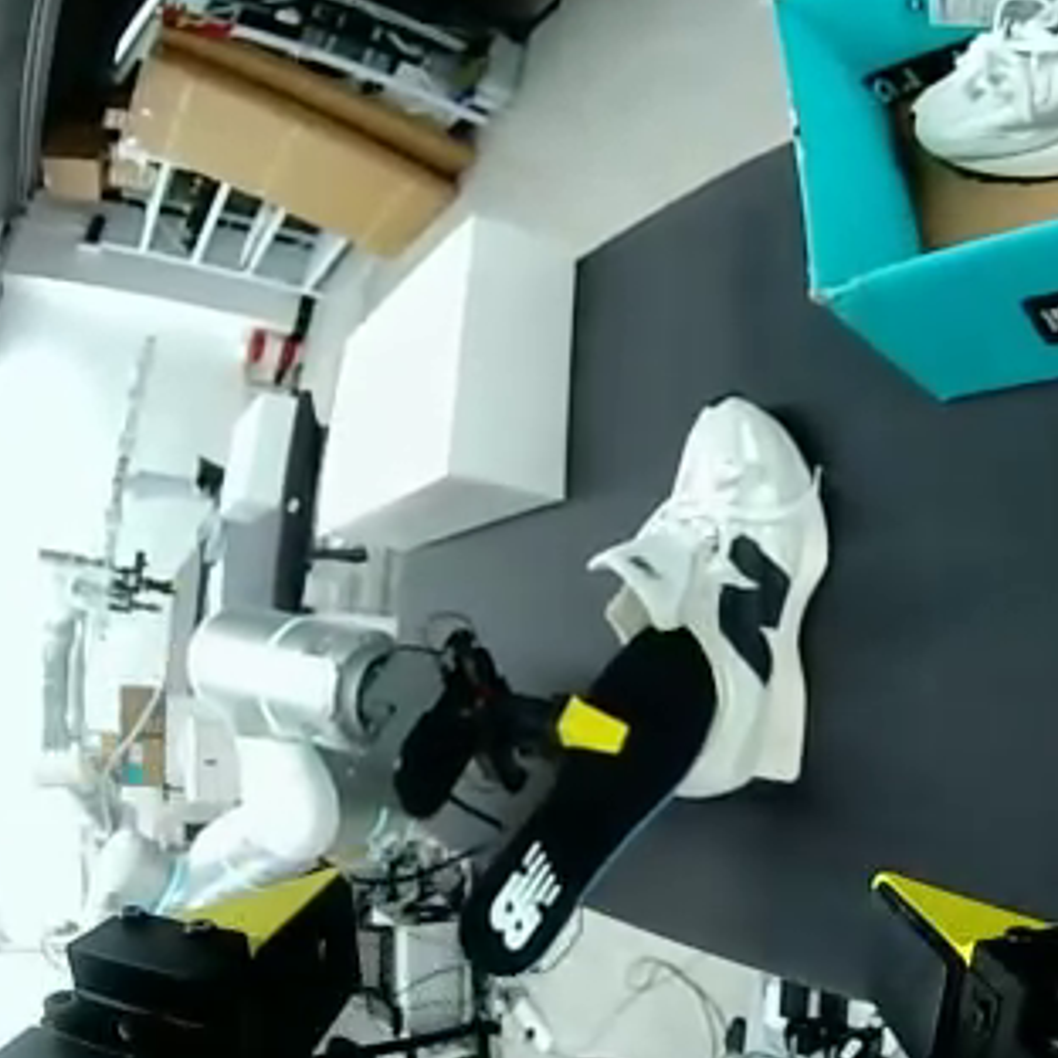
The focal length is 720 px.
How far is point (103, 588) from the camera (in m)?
1.471
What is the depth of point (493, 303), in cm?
67.7
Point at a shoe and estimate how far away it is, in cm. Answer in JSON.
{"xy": [727, 561], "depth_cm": 46.8}
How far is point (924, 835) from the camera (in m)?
0.417
